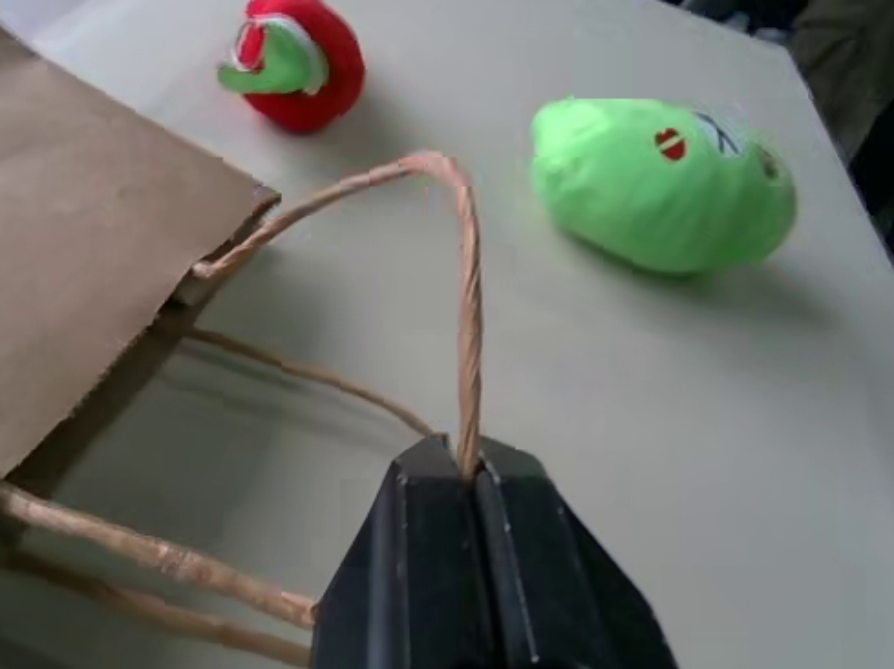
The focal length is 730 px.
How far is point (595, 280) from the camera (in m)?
0.253
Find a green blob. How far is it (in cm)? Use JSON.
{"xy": [664, 181], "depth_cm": 23.8}
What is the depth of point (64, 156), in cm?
17.7
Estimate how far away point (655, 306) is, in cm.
25.2
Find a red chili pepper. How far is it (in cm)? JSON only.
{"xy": [297, 57], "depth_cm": 23.9}
